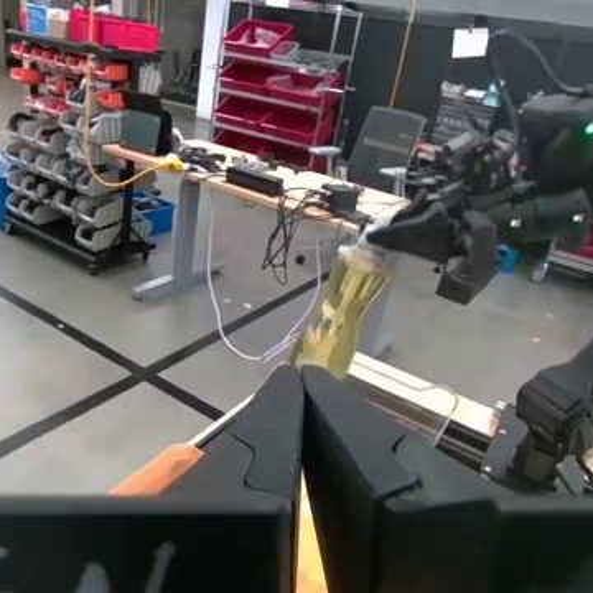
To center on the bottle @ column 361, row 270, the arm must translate right.
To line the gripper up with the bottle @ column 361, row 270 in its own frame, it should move 9 cm to the right and 10 cm down.
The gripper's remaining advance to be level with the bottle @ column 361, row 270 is 41 cm.
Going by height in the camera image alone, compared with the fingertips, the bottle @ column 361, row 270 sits higher.
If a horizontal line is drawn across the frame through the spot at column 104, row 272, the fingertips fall below it.
